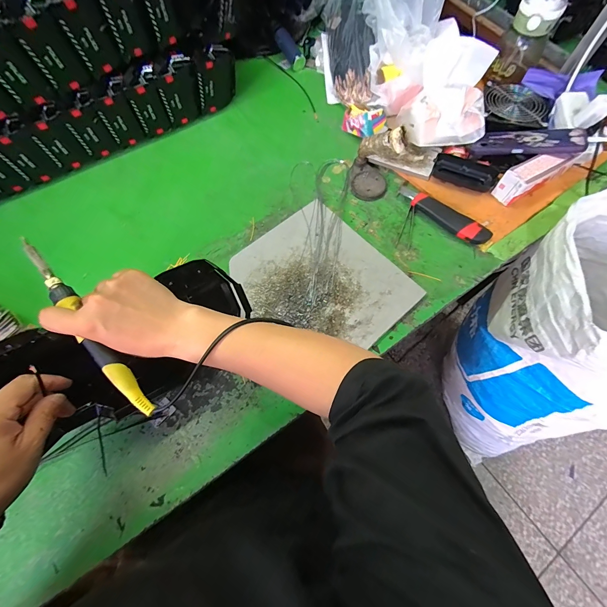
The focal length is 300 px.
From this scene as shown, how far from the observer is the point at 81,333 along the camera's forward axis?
255mm

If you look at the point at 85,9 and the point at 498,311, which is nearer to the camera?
the point at 85,9

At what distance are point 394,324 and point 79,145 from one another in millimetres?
650

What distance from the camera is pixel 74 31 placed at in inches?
16.76

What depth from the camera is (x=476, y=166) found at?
0.55m

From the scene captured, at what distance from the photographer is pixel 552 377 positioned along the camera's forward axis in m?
0.52

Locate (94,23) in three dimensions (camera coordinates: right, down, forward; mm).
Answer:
(-306, -409, 433)

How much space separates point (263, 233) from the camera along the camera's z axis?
52.0 centimetres

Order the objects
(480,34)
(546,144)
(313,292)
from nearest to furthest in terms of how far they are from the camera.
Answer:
(313,292) → (546,144) → (480,34)

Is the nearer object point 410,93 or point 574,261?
point 574,261

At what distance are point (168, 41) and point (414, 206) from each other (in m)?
0.51

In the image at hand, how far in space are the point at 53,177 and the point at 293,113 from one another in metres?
0.50

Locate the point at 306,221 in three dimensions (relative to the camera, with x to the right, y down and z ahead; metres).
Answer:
(0.006, -0.143, 0.518)

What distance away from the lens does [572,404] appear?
0.51 m

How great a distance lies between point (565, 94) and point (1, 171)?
1043 millimetres

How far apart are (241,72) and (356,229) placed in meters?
0.53

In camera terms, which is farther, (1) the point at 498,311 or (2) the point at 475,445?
(2) the point at 475,445

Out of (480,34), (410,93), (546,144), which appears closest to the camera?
(546,144)

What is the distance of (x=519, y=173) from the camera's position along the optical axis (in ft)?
1.59

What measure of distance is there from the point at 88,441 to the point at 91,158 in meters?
0.52

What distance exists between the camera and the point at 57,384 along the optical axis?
0.967 ft

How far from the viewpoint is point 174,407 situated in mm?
404

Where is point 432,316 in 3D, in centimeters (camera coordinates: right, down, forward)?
(19.5, 1.9, 45.0)
